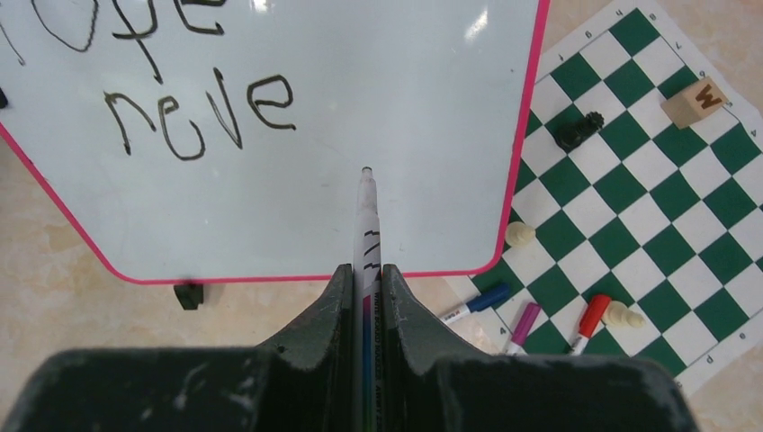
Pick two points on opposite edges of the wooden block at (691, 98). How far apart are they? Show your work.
Real span ≈ 3.1 cm
Edge pixels: (685, 88), (704, 117)
Apparent span = √((704 - 685)² + (117 - 88)²) = 35 px
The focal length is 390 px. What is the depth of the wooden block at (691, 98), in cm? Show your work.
Depth = focal length · real span / apparent span = 390 · 3.1 / 35 = 34.5 cm
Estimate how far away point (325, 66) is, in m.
0.23
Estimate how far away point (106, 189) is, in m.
0.29
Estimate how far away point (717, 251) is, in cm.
36.4
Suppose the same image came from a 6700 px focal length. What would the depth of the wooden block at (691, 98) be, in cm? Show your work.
Depth = focal length · real span / apparent span = 6700 · 3.1 / 35 = 593.4 cm
